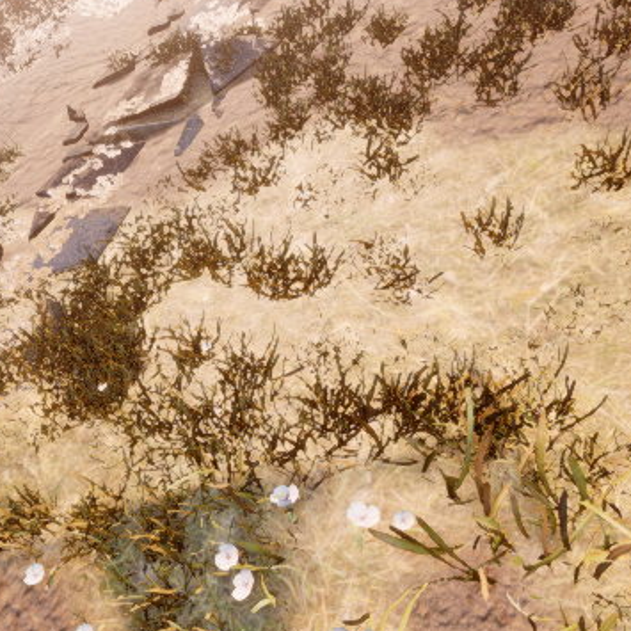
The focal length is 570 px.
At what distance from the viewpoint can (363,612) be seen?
4271mm

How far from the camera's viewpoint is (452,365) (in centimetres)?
542

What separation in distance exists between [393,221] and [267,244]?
70.5 inches

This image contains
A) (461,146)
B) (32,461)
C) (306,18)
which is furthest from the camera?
(306,18)

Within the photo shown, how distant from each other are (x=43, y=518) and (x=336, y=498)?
3180mm

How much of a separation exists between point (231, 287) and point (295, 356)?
1.57m

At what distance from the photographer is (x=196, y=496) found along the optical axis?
17.2 feet

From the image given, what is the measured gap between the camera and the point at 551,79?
8395 millimetres

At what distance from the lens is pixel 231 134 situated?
10321 mm

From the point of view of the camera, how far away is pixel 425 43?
9.77 m

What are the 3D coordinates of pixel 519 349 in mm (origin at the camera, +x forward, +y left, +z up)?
(5975, -2030, -357)

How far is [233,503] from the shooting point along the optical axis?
5098 mm

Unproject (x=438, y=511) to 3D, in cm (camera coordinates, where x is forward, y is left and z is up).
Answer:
(463, -97, -158)

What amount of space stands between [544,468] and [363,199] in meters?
4.72

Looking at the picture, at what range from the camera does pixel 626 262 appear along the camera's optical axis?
19.8 ft

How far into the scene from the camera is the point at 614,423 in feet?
16.5

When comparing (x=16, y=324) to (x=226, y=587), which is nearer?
(x=226, y=587)

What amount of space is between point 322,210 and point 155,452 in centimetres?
420

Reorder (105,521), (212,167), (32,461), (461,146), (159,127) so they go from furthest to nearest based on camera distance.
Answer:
(159,127) → (212,167) → (461,146) → (32,461) → (105,521)

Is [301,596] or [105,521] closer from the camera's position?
[301,596]

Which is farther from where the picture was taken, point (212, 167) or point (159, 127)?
point (159, 127)

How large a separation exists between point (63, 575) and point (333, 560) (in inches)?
113

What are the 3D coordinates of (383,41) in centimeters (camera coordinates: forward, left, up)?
(1052, -114, 483)
